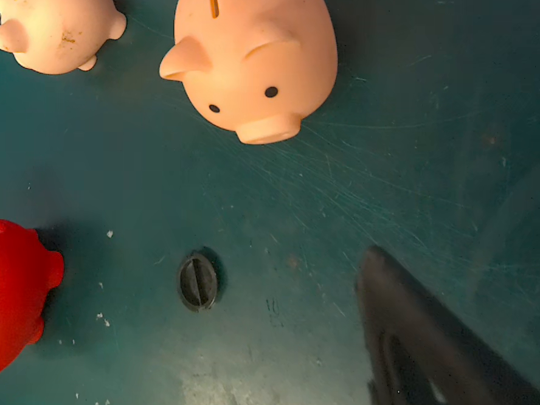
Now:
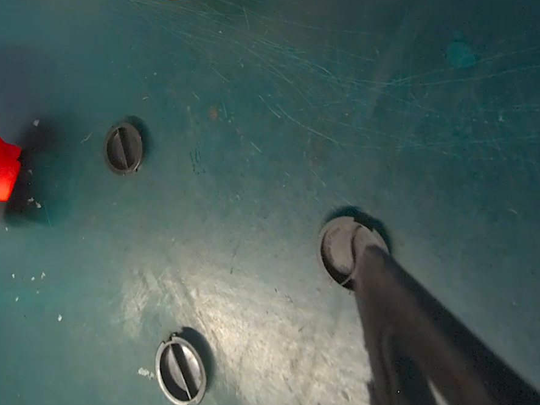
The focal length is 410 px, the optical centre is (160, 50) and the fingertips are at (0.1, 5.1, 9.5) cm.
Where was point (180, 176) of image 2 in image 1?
[256, 323]
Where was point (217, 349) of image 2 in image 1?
out of view
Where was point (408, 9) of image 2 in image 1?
[510, 187]
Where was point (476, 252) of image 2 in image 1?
out of view
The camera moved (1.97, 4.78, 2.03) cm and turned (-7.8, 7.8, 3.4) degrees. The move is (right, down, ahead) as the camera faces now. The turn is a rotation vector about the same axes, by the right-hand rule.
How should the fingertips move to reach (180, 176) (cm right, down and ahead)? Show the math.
In image 1: (256, 323)
Lens distortion: small, but non-square pixels can throw off triangulation
Depth by eye ≈ 28.1 cm
Right of the camera ≈ 1.4 cm
Down from the camera ≈ 8.1 cm
From the fingertips = (right, down, depth) − fingertips = (1.4, 8.1, 28.1) − (0.1, 5.1, 9.5) = (1.3, 3.0, 18.6) cm
Between the fingers? no
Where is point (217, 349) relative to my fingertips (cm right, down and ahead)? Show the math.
In image 1: out of view, so can't triangulate
Depth by eye ≈ 24.9 cm
Right of the camera ≈ 3.5 cm
Down from the camera ≈ 17.0 cm
From the fingertips = (right, down, depth) − fingertips = (3.5, 17.0, 24.9) − (0.1, 5.1, 9.5) = (3.4, 11.9, 15.4) cm
Between the fingers? no
